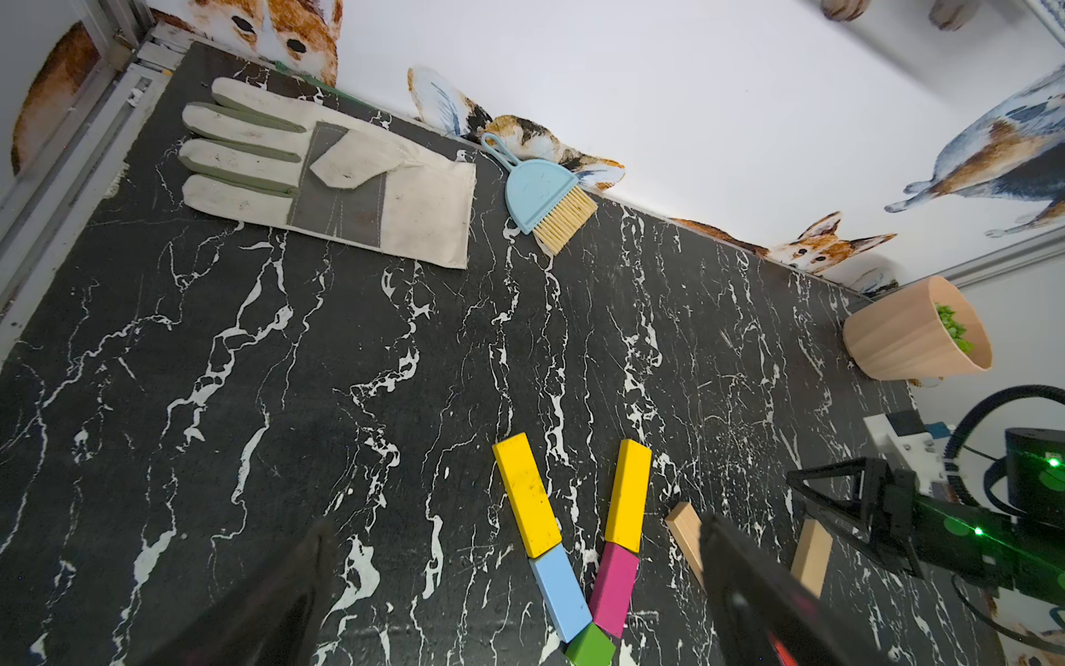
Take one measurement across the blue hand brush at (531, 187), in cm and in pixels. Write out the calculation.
True size ≈ 14.9 cm
Opposite edges: (481, 144), (578, 229)
Size in the image = √((578 - 481)² + (229 - 144)²) = 129 px
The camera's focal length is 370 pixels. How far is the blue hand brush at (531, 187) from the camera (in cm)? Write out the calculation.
Distance = focal length × true size / size in the image = 370 × 14.9 / 129 = 42.7 cm
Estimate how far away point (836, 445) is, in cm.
51.2
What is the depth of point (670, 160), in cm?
48.3
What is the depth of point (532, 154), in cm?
47.7
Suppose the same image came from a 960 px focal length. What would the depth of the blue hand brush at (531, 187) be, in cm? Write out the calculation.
Distance = focal length × true size / size in the image = 960 × 14.9 / 129 = 110.9 cm
